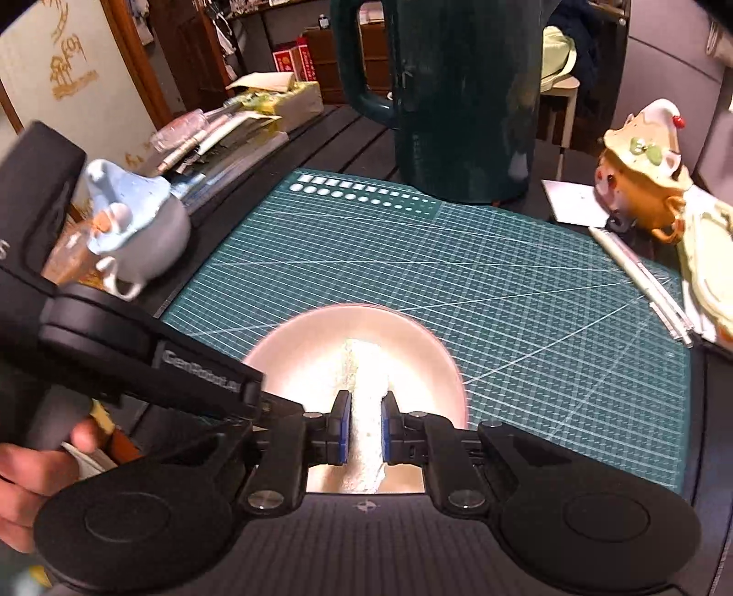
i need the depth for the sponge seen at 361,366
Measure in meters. 0.145
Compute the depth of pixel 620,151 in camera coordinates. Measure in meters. 0.229
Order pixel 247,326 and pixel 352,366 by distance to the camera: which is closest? pixel 352,366
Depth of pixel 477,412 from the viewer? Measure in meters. 0.202
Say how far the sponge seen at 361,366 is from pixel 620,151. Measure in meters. 0.317
